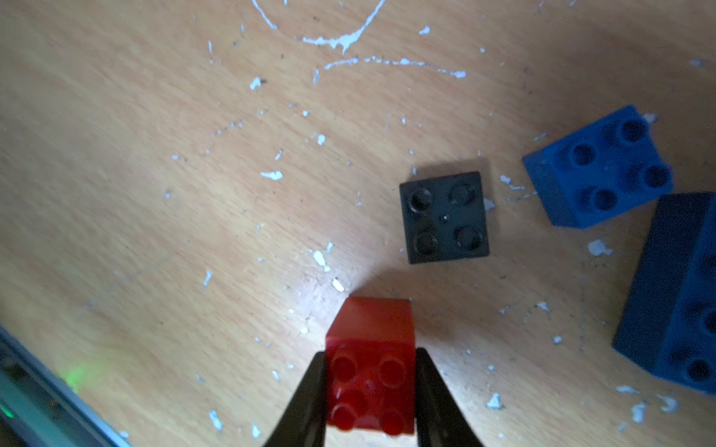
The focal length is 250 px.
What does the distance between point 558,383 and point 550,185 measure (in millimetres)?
82

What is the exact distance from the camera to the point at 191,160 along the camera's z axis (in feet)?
0.447

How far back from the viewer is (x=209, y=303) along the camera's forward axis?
139 millimetres

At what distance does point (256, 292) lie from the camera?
0.133 meters

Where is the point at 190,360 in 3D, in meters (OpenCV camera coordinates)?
(-0.098, 0.074, 0.142)

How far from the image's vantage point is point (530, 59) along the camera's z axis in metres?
0.107

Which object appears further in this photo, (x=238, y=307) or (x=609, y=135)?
(x=238, y=307)

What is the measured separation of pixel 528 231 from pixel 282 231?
0.116 metres

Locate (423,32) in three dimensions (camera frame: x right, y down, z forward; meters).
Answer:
(0.028, -0.080, 0.114)

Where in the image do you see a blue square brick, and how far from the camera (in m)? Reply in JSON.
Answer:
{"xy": [598, 166], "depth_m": 0.090}

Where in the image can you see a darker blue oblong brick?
(674, 289)

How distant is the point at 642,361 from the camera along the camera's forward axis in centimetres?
9.5

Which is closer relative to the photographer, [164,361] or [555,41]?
[555,41]

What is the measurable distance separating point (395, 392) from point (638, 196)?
10.6 cm

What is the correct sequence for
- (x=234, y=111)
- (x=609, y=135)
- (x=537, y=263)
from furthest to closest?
(x=234, y=111), (x=537, y=263), (x=609, y=135)

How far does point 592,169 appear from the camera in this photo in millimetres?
91

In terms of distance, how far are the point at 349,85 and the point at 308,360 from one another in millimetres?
130

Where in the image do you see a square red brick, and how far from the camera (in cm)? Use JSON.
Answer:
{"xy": [369, 349], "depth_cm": 8.1}

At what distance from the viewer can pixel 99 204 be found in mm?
148

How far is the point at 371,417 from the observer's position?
0.080 meters

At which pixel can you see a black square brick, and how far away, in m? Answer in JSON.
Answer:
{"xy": [445, 216], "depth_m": 0.097}
